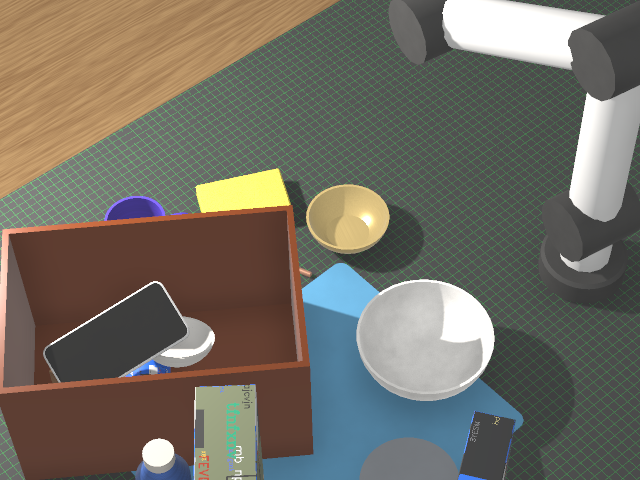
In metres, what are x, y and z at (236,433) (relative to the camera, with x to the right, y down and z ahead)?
(-0.075, 0.174, 1.365)

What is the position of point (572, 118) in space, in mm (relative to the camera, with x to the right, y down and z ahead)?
(312, -150, 1873)

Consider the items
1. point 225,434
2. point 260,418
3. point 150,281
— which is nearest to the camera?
point 225,434

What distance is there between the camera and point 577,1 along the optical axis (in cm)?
199.9

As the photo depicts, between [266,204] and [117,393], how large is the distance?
383 millimetres

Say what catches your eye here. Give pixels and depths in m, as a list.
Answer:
- phone (119, 338): 1.557 m

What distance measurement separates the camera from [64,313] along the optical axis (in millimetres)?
1677

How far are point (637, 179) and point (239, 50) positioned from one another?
3.863 feet

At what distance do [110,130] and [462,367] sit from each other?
1236 mm

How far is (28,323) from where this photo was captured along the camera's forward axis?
1641 mm

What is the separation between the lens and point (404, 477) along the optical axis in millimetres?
1566

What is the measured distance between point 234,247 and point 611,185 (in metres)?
0.40

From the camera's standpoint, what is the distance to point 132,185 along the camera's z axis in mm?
1818

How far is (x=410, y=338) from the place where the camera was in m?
1.67

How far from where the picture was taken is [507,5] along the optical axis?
60.01 inches

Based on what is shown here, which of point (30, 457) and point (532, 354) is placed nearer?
point (30, 457)

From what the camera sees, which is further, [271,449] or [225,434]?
[271,449]

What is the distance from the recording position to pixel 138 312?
156.2cm
